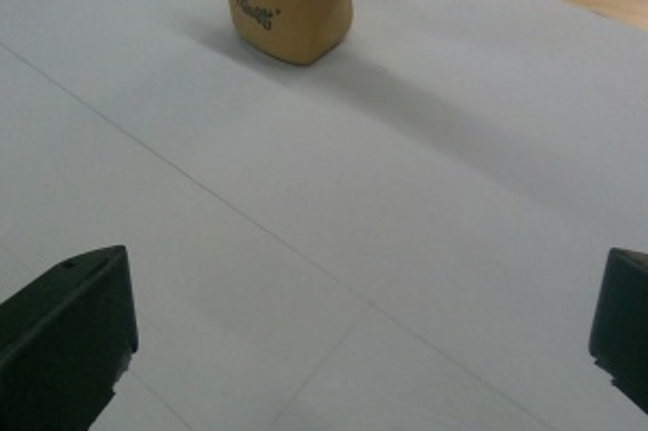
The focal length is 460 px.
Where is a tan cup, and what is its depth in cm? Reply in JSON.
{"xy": [290, 16], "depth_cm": 28.0}
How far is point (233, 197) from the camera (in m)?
0.254
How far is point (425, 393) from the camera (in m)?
0.197
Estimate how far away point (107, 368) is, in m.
0.080
